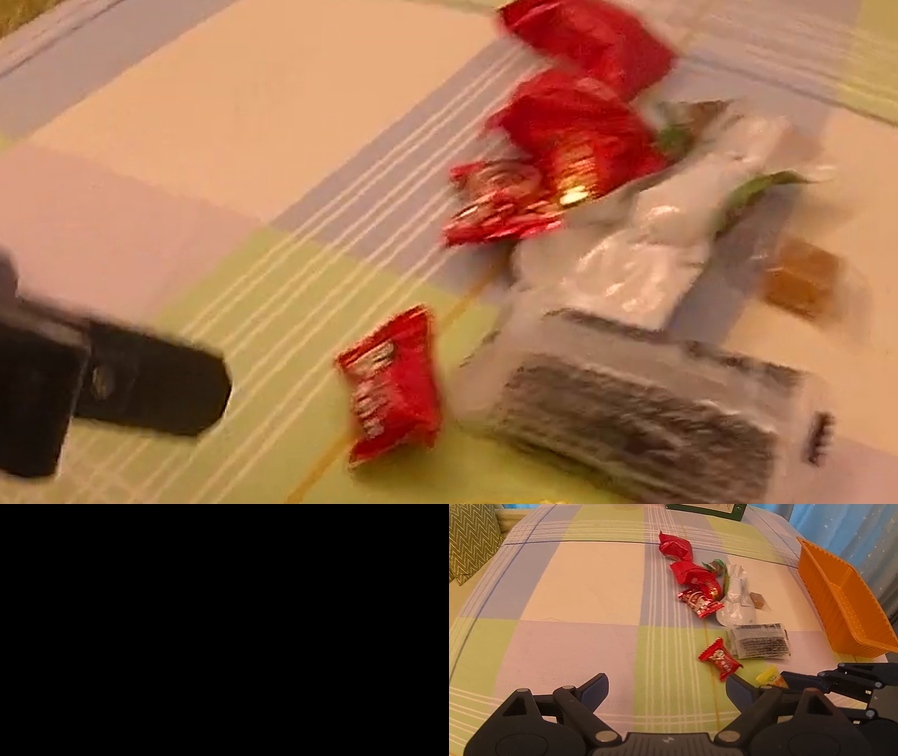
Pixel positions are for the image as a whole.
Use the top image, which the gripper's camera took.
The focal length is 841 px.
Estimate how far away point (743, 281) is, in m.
0.24
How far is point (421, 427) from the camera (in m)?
0.19
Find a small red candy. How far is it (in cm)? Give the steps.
Pixel: (390, 384)
Edge pixels: (350, 391), (437, 378)
Span in the image = √((437 − 350)² + (391 − 378)²) = 88 px
Real span ≈ 2.1 cm
Distance = focal length × real span ÷ span in the image = 841 × 2.1 ÷ 88 = 20.1 cm
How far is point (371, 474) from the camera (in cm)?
19.9
